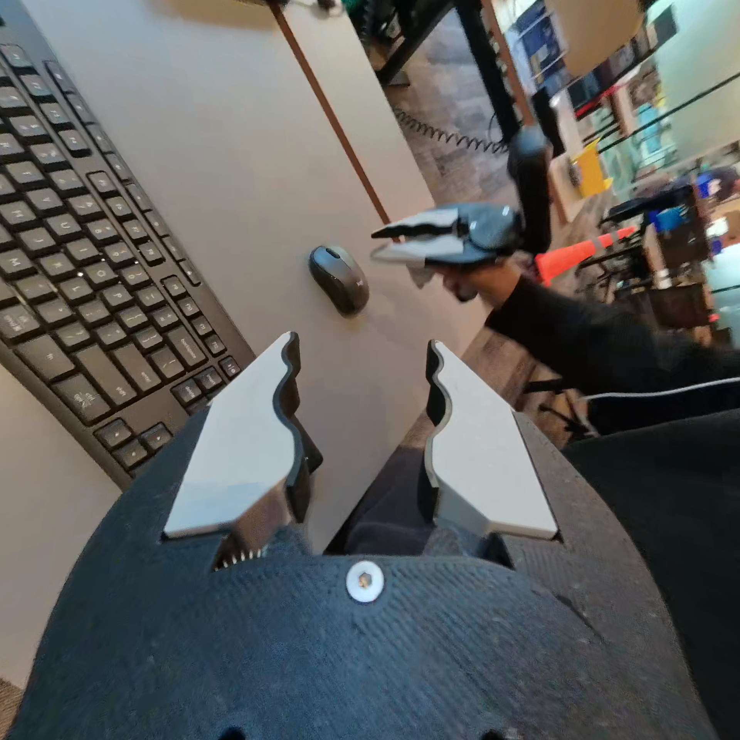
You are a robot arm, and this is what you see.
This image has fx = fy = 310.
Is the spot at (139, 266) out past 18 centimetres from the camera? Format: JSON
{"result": true}
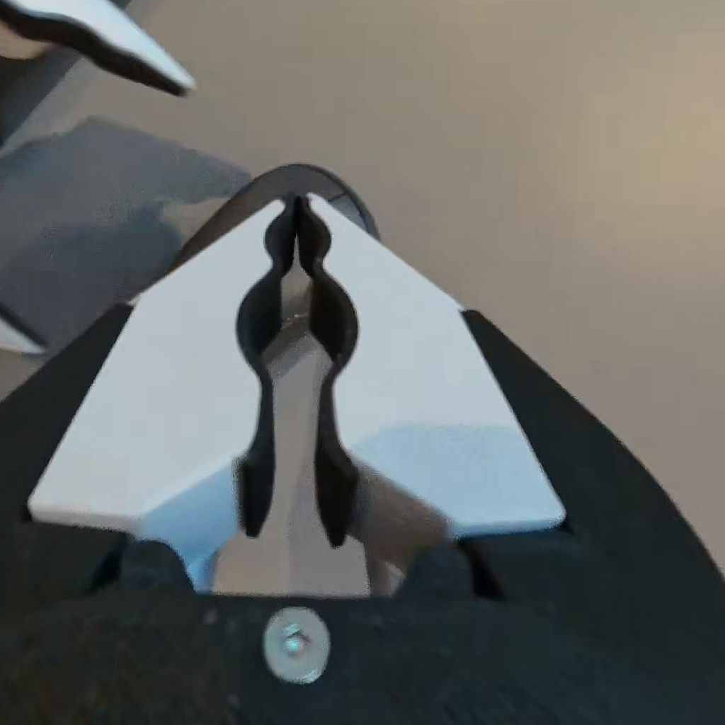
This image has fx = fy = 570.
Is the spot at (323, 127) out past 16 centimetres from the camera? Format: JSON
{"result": true}
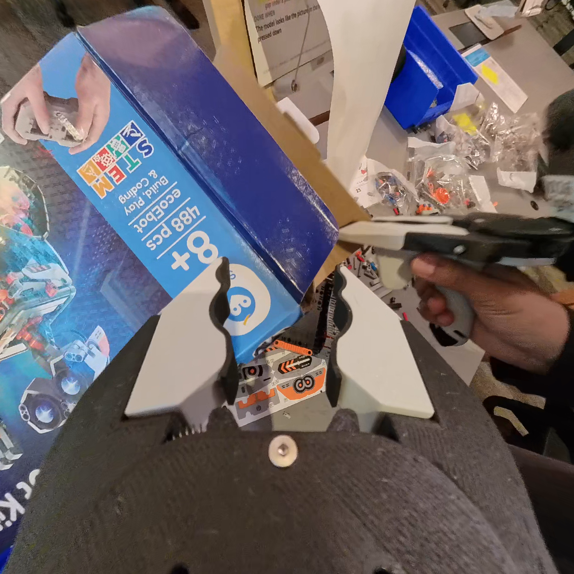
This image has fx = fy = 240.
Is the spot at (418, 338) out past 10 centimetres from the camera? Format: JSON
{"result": false}
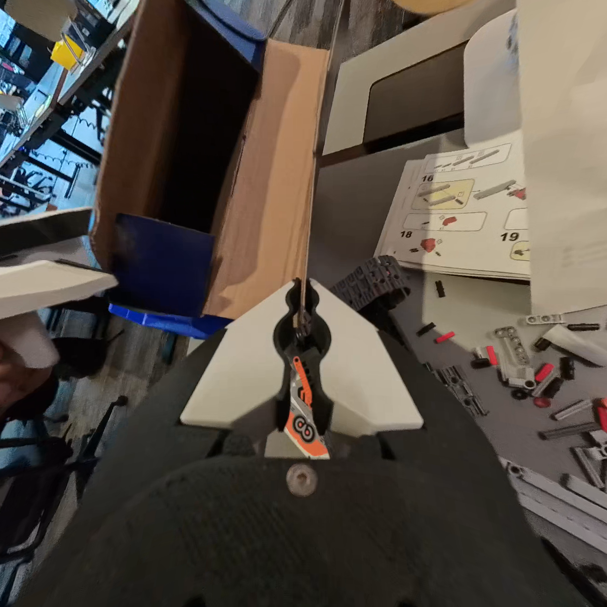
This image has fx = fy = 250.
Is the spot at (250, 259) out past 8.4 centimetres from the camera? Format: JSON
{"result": true}
